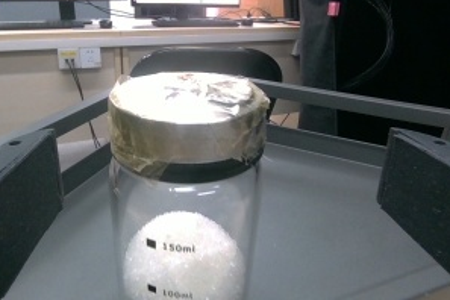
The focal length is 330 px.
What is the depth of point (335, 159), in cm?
29.9
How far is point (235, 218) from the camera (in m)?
0.119
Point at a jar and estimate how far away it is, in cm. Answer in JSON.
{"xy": [187, 117], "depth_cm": 10.3}
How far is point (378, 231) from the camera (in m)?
0.214
